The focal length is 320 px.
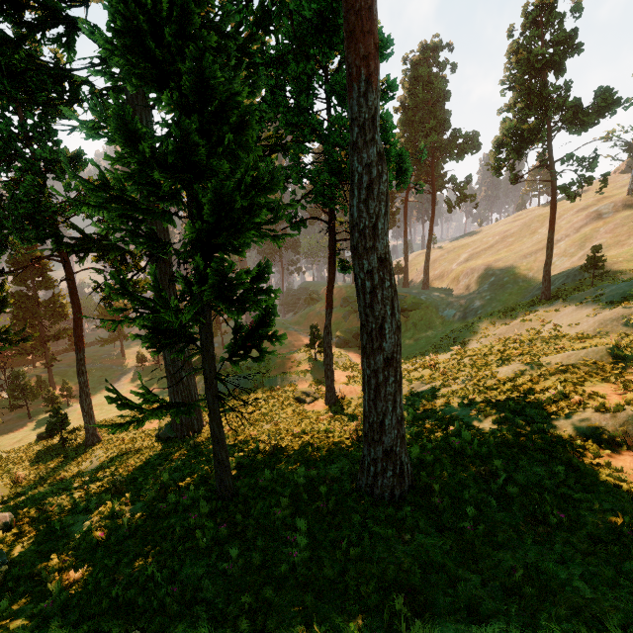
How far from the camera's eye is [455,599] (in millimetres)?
4613

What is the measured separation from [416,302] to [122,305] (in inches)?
2059

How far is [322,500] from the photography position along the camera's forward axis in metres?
7.38

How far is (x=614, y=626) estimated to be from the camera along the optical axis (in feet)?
13.2

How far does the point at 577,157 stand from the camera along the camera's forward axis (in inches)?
949

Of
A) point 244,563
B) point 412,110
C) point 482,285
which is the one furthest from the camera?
point 412,110

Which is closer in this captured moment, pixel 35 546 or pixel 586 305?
pixel 35 546

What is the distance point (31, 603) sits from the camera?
243 inches

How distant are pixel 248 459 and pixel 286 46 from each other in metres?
17.7

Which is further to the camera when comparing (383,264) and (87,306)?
(87,306)

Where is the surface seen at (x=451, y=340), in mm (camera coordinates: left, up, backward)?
(-13837, -2483, -32438)

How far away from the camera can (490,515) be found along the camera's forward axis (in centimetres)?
629

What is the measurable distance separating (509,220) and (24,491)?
8234 centimetres

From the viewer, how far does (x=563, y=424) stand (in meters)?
8.71

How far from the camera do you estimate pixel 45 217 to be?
20.8m

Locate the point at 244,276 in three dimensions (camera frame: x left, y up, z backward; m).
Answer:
(1.35, 0.75, -5.95)

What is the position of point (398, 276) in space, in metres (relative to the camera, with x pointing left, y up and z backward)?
(-17.74, 8.71, -68.81)

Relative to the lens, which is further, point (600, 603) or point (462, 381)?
point (462, 381)

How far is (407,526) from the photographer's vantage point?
20.9 feet

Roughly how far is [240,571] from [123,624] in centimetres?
196

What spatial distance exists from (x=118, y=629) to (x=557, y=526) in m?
7.85

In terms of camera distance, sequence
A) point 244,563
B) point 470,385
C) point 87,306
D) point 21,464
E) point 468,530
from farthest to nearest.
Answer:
point 87,306 > point 21,464 > point 470,385 > point 244,563 > point 468,530

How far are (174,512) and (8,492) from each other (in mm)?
15952
